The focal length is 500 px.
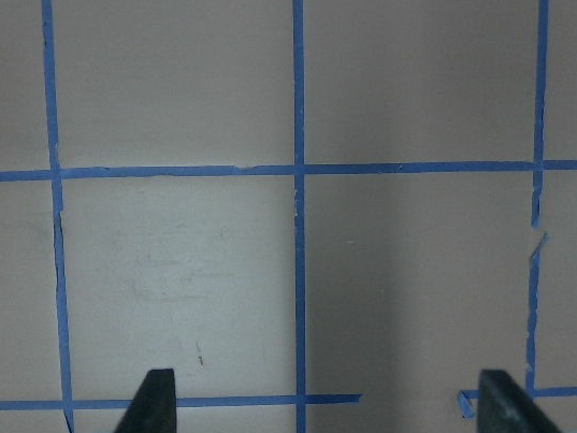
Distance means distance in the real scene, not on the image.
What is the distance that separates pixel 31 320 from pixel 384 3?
0.471m

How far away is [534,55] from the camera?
488 mm

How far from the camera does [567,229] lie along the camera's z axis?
1.675 ft

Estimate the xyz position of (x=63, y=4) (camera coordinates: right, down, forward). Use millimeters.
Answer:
(-215, -202, 468)

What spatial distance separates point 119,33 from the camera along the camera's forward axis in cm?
47.3

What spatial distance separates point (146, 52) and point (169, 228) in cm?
17.3

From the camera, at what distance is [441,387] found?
1.725ft

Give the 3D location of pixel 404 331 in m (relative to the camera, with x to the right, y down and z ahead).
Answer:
(0.119, 0.118, 0.517)

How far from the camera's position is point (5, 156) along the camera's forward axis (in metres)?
0.484

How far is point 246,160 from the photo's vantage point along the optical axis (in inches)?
19.36

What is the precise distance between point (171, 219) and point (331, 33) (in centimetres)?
24.1

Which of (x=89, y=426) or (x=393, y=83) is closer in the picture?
(x=393, y=83)

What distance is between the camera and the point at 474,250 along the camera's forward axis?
1.672ft

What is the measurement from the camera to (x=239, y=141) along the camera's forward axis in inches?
19.27

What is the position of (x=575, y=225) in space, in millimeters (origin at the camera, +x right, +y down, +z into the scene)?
(292, 9, 510)

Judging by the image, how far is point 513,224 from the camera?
50.8 cm

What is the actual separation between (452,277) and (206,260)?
0.823ft

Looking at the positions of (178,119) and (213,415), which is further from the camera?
(213,415)

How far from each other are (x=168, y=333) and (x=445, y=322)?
0.932 feet

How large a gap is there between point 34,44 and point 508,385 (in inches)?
19.69
